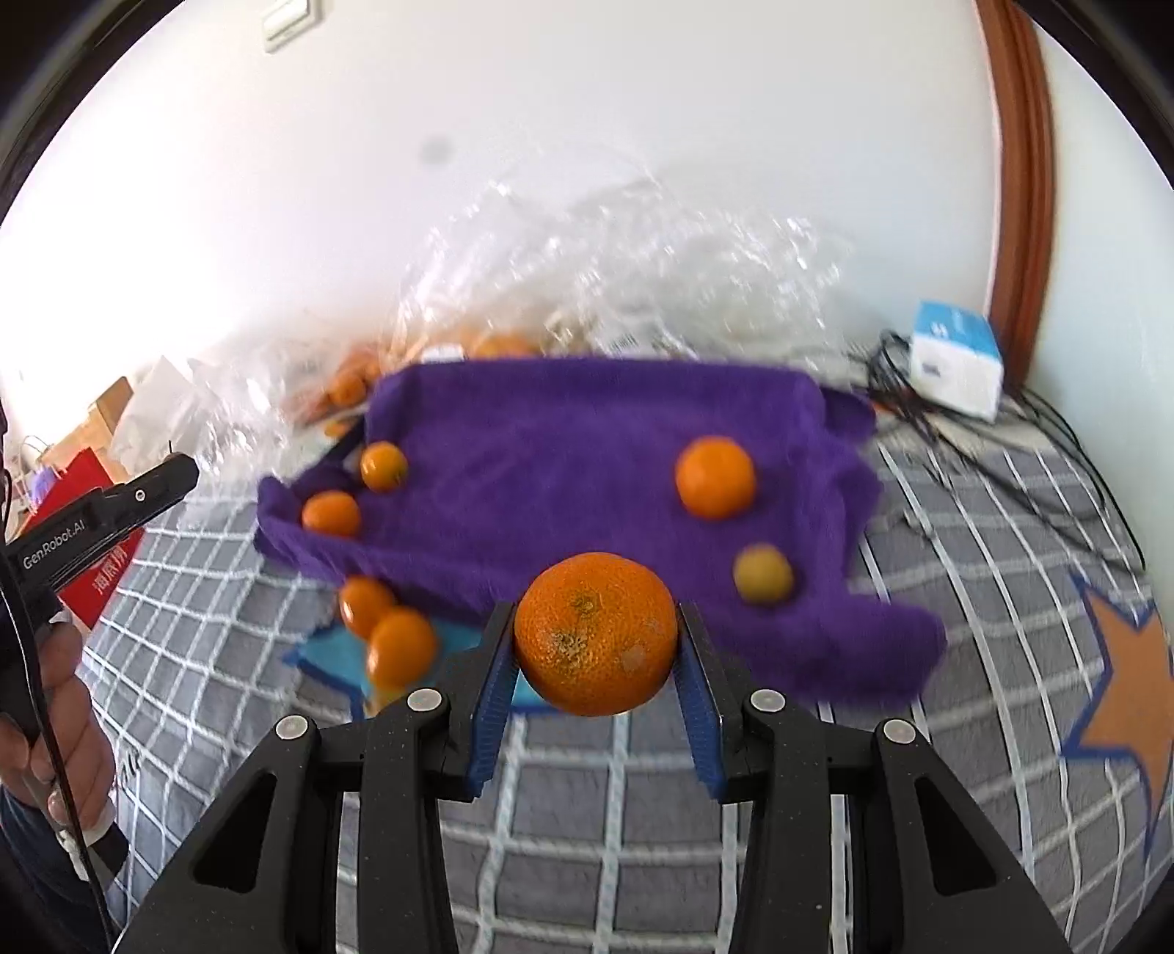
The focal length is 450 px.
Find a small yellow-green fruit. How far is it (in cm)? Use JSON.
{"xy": [764, 577], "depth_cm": 18.3}
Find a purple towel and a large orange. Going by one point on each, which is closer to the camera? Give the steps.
Purple towel: pixel (536, 461), depth: about 29.3 cm
Large orange: pixel (596, 621), depth: about 9.3 cm
Depths: 9.3 < 29.3
Answer: large orange
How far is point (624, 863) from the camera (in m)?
0.123
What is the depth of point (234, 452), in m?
0.339
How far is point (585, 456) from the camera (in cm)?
29.2
